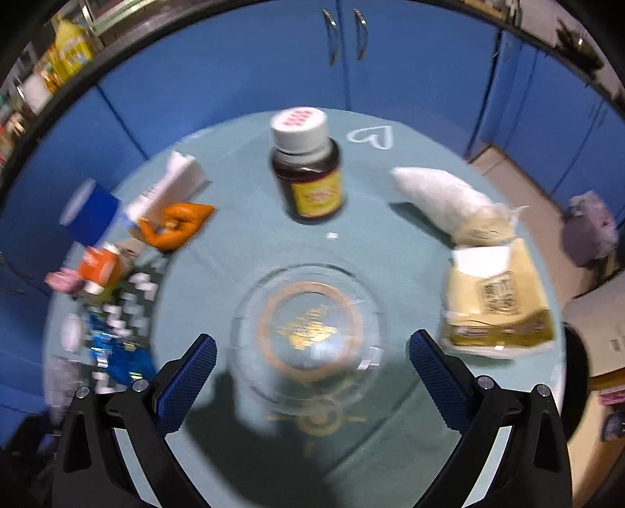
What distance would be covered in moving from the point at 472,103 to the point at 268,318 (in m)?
0.995

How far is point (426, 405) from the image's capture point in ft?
0.333

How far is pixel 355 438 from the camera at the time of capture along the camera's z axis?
100 millimetres

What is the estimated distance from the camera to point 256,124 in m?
0.244

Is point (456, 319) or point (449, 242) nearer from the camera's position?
point (456, 319)

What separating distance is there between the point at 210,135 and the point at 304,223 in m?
0.206

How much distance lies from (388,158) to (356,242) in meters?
0.092

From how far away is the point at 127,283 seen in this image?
0.544ft

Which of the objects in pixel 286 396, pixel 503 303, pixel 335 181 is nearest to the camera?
pixel 503 303

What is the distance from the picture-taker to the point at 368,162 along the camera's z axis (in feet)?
0.605

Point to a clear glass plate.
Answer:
[309,332]

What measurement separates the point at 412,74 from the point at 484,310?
1.885 ft

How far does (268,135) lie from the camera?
0.226m

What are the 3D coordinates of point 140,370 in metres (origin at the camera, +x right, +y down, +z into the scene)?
(-0.106, 0.064, 0.110)

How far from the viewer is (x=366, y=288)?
13.7 cm

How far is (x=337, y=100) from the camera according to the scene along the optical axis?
379 millimetres

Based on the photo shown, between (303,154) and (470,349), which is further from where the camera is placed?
(303,154)

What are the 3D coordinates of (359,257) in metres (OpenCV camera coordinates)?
(0.029, -0.005, 0.146)
